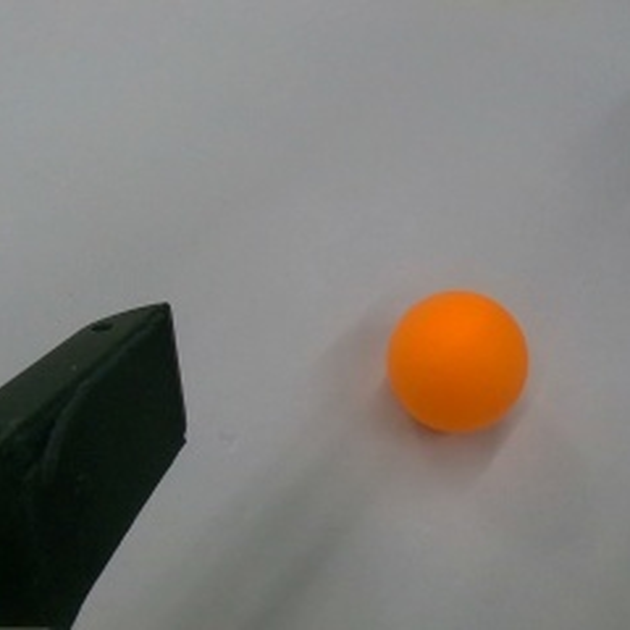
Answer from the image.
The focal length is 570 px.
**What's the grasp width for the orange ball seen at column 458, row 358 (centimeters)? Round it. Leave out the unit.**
4

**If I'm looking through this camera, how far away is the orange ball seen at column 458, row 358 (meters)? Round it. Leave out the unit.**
0.15

